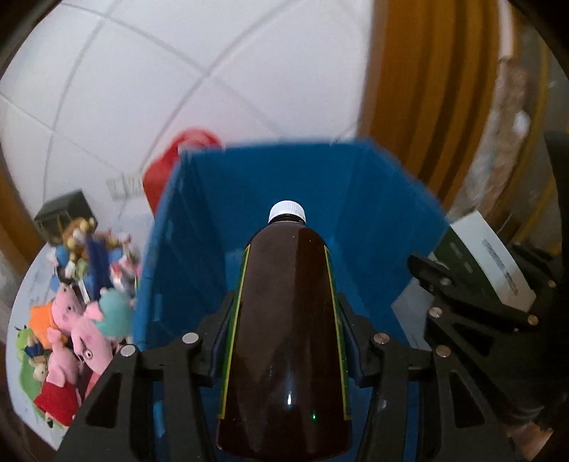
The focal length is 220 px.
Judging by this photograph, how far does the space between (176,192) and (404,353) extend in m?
0.333

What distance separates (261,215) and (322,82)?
0.416 m

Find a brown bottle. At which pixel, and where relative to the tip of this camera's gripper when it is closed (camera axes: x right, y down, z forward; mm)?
[284, 320], offset (1, -4, -49)

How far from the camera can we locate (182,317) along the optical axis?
22.8 cm

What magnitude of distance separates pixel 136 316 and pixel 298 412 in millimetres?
168

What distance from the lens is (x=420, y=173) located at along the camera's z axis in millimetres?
608

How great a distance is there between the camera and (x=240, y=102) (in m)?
0.502

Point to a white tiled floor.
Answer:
[116, 71]

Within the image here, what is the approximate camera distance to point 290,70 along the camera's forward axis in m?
0.453

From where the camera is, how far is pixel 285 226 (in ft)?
0.415

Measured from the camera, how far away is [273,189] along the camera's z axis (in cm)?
48.8

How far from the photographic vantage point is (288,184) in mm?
488

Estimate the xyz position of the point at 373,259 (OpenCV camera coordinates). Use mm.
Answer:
(189, 38, 433)

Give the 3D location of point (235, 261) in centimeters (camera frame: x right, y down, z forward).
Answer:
(-12.6, 5.3, 56.7)

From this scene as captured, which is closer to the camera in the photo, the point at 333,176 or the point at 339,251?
the point at 333,176

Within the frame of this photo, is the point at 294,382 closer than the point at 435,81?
Yes

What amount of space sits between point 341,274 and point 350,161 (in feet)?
0.922

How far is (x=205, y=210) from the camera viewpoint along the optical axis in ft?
1.523

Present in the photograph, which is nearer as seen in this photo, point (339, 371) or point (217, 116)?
point (339, 371)
